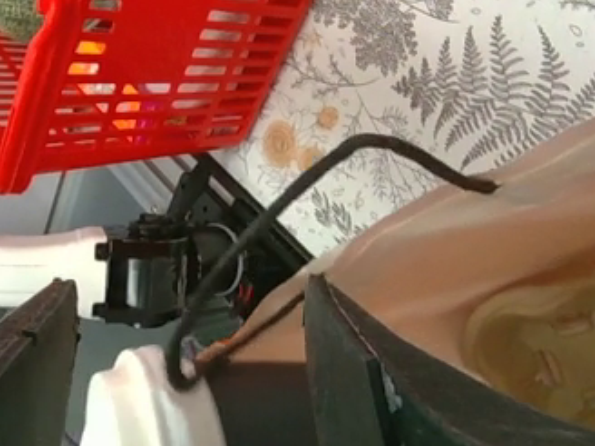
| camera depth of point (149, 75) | 49.3 cm |
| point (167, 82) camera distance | 51.0 cm |
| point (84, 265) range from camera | 52.1 cm |
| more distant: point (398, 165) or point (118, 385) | Point (398, 165) |
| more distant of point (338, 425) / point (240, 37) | Point (240, 37) |
